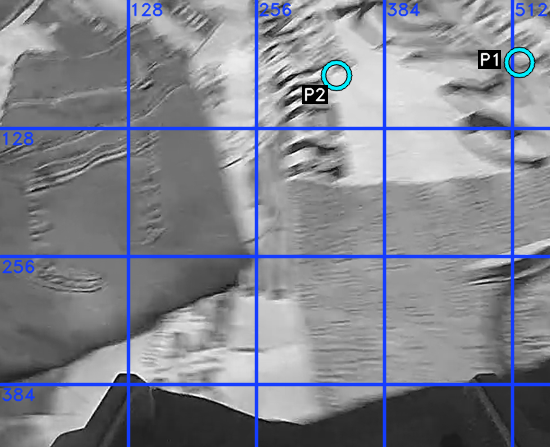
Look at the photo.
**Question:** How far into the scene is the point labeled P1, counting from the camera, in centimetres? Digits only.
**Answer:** 38.1

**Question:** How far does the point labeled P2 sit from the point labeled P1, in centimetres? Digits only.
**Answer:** 17.1

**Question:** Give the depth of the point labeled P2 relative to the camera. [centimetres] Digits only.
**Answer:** 34.8

